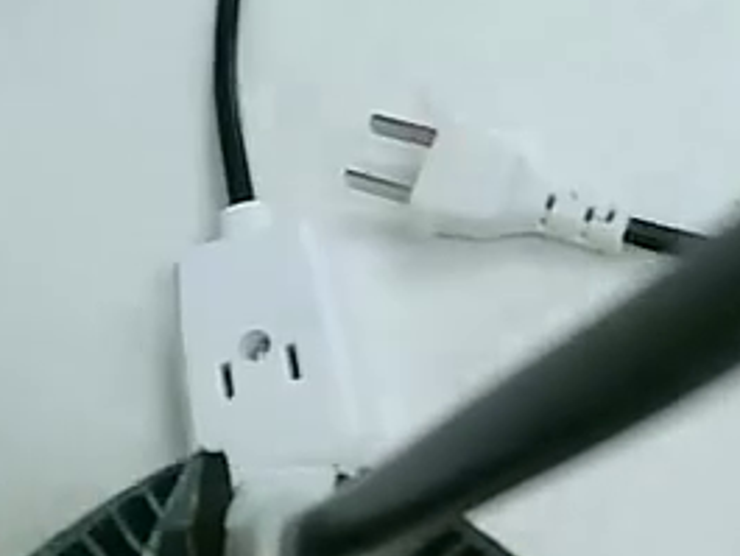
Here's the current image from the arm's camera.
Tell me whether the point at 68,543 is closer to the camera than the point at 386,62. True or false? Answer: true
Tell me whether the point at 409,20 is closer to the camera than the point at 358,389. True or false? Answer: false
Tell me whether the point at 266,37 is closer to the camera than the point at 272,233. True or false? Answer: false
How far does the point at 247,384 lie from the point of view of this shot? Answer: 21.1 centimeters
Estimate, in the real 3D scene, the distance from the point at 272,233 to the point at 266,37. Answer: 5.5 centimeters
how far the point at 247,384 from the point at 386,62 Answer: 7.4 centimeters
